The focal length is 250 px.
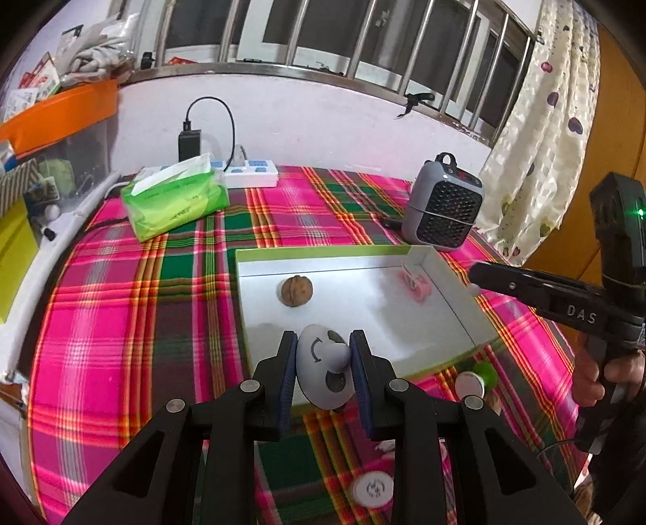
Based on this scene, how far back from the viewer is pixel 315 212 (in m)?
0.369

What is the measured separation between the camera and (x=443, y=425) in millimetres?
59

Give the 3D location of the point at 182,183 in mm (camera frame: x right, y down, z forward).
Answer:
(-182, -118, 271)

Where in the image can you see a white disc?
(371, 490)

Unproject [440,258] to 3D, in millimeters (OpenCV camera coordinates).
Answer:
(148, -20, 288)

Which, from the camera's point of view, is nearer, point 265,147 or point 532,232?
point 265,147

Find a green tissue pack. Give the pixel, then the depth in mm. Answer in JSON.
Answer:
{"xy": [173, 202], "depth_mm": 261}

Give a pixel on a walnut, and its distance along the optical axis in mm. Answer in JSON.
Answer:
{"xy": [296, 290], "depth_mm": 216}

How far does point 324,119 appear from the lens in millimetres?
474

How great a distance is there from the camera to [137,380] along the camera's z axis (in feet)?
0.460

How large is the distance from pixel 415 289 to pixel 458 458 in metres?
0.236

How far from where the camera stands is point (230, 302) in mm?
217

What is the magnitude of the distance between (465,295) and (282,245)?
22.3cm

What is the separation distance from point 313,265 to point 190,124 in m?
0.317

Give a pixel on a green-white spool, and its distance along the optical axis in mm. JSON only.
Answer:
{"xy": [476, 379], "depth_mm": 173}

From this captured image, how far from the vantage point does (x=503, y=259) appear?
436 mm

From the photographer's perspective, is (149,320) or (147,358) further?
(149,320)

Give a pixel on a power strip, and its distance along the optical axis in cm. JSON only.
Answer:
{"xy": [250, 173], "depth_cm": 37.6}

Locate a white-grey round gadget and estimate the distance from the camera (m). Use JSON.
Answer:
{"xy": [323, 373], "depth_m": 0.106}

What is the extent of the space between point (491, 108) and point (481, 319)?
85.1 centimetres

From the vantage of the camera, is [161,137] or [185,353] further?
[161,137]

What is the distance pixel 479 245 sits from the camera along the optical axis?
17.54 inches

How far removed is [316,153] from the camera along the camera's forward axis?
52.8 centimetres
